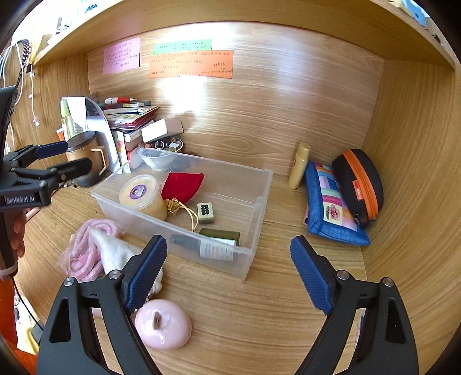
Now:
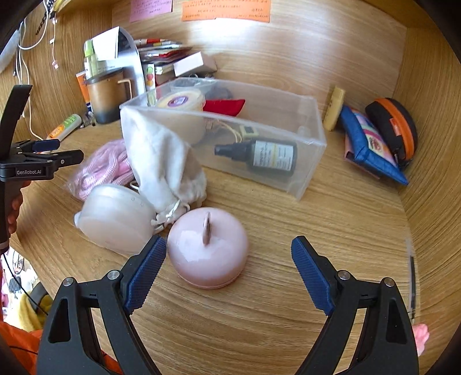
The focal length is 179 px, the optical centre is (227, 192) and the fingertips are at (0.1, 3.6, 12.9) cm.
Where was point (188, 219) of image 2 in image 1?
[145, 310]
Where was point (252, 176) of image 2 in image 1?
[203, 262]
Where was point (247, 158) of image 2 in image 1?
[196, 249]
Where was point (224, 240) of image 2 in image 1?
[169, 327]
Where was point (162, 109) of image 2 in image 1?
[123, 208]
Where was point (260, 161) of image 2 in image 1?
[206, 254]
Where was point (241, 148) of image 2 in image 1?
[191, 240]
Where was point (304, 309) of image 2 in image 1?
[237, 366]
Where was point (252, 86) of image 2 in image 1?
[211, 160]
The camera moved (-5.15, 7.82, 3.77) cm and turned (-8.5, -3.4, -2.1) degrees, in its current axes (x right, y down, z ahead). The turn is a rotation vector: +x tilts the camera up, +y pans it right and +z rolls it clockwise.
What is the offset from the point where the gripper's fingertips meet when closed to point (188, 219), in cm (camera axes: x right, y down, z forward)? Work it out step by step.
Same point in image 1: (145, 310)
Lens distortion: too large to triangulate
Estimated depth: about 12.6 cm
Right of the camera = (x - centre x) * depth / focal length = (188 - 227) * 12.6 / 179 = -2.7 cm
Down from the camera = (y - centre y) * depth / focal length = (219 - 192) * 12.6 / 179 = 1.9 cm
Offset = (right, down, depth) - fingertips = (-2.7, 1.9, 12.6) - (0.1, 3.6, 12.9) = (-2.8, -1.7, -0.3) cm
Is that point where the fingertips would close? maybe
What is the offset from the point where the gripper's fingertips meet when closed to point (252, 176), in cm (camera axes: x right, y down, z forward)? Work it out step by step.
Same point in image 1: (203, 262)
Lens distortion: too large to triangulate
Estimated depth: about 20.6 cm
Right of the camera = (x - centre x) * depth / focal length = (252 - 227) * 20.6 / 179 = 2.9 cm
Down from the camera = (y - centre y) * depth / focal length = (176 - 192) * 20.6 / 179 = -1.8 cm
Offset = (right, down, depth) - fingertips = (2.9, -1.8, 20.6) - (0.1, 3.6, 12.9) = (2.8, -5.4, 7.7) cm
Is that point where the fingertips would close? no
